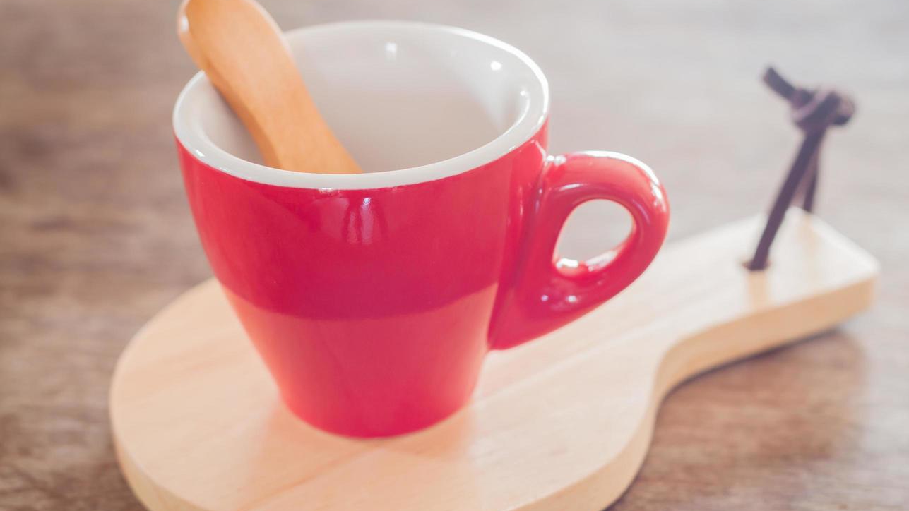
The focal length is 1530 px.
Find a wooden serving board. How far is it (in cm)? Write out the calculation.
Position in the image: (485, 448)
Endpoints: (137, 495), (864, 308)
Span in pixels = √((864 − 137)² + (495 − 308)²) = 751 px
True span ≈ 15.1 cm
Depth = focal length × true span ÷ span in pixels = 1530 × 15.1 ÷ 751 = 30.8 cm
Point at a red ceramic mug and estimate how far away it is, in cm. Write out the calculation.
Position in the image: (406, 221)
Endpoints: (211, 262), (651, 171)
Span in pixels = √((651 − 211)² + (262 − 171)²) = 449 px
True span ≈ 8.4 cm
Depth = focal length × true span ÷ span in pixels = 1530 × 8.4 ÷ 449 = 28.6 cm
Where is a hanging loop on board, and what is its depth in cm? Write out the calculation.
Position in the image: (806, 155)
Endpoints: (761, 269), (819, 89)
Span in pixels = √((819 − 761)² + (269 − 89)²) = 189 px
True span ≈ 4.2 cm
Depth = focal length × true span ÷ span in pixels = 1530 × 4.2 ÷ 189 = 34.0 cm
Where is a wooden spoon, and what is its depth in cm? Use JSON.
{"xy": [260, 79], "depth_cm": 29.3}
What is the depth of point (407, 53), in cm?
30.8
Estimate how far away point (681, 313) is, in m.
0.339
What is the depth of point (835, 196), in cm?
40.3
